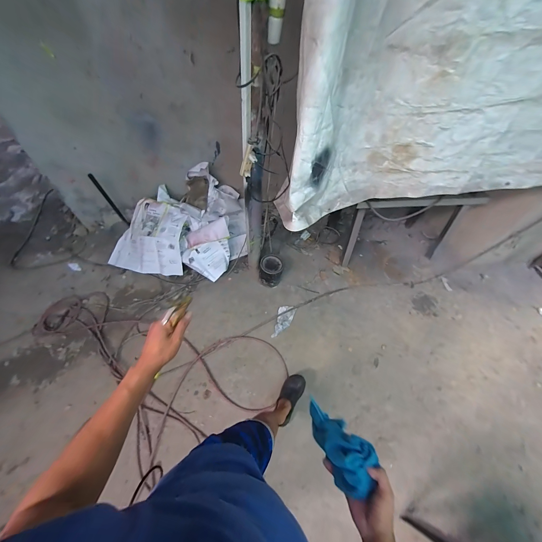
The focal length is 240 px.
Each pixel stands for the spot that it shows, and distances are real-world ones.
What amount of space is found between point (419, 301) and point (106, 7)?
8.021ft

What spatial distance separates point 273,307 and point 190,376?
66.3cm

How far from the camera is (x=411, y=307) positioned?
1.66 m

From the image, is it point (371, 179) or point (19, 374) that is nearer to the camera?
point (371, 179)

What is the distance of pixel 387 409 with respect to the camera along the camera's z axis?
1.32 metres

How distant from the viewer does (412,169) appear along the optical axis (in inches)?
43.86

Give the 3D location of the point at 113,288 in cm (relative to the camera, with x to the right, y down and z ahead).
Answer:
(-118.3, 12.8, 179.4)

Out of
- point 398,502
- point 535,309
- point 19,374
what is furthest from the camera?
point 535,309

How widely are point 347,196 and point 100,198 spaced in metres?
1.86

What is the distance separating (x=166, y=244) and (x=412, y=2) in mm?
1668

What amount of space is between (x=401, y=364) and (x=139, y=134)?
2228 mm

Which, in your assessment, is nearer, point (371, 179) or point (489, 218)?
point (371, 179)

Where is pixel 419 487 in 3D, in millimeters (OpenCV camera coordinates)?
(707, 1034, 1136)

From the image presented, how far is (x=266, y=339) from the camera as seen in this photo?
1537mm

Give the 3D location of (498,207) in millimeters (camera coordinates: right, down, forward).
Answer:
(1437, -399, 1504)

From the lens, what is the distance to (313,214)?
116.0 cm

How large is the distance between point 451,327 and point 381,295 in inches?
18.45

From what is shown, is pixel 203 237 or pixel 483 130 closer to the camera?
pixel 483 130

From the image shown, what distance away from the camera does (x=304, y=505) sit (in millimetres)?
1076

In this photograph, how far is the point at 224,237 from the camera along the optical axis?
1.76 meters

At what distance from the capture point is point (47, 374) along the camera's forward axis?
1446 mm

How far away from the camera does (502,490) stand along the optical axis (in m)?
1.11

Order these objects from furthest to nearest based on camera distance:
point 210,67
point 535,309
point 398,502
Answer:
point 535,309 > point 210,67 > point 398,502
